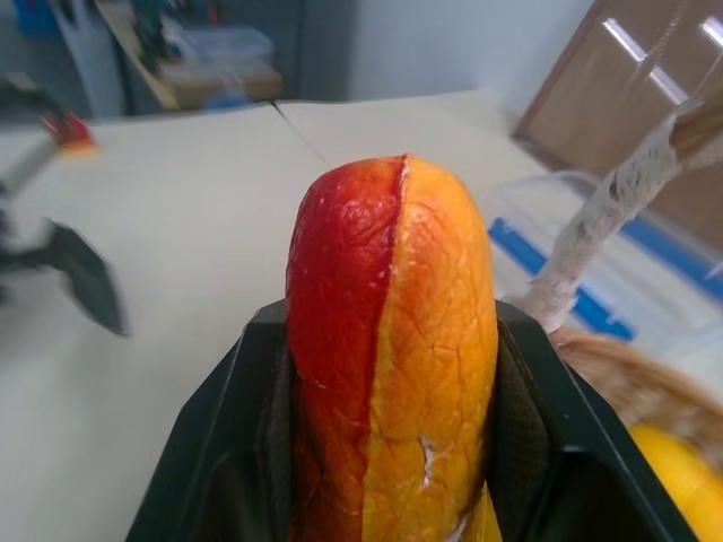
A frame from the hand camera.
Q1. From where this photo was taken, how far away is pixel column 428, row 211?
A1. It's about 6.4 centimeters away.

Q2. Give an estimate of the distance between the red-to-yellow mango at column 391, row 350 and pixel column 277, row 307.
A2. Somewhere around 2.7 centimeters.

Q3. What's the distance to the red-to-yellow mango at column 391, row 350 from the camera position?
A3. About 6.0 centimeters from the camera.

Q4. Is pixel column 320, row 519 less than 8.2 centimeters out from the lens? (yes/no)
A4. Yes

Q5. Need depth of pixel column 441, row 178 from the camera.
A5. Roughly 6.9 centimeters from the viewpoint.

